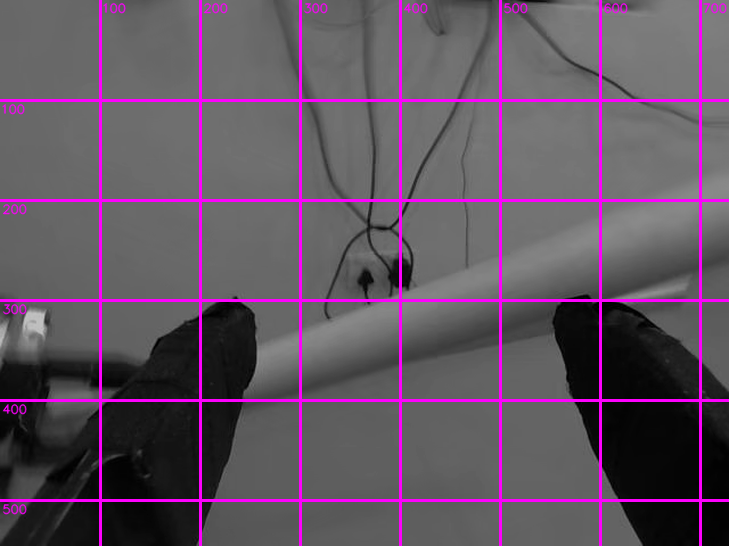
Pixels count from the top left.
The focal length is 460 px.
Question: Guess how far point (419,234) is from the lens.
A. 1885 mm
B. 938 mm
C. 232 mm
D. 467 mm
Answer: B. 938 mm

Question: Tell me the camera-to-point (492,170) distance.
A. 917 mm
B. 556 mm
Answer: A. 917 mm

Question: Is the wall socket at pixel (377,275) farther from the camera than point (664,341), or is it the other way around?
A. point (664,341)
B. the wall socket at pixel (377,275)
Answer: B. the wall socket at pixel (377,275)

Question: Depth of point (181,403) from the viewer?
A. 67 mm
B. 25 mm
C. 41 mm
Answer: A. 67 mm

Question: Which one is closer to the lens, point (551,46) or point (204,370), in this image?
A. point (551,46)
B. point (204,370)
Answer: B. point (204,370)

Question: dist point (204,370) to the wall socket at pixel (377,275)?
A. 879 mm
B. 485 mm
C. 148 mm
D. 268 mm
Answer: A. 879 mm

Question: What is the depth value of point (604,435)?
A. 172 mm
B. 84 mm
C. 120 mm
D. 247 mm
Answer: B. 84 mm

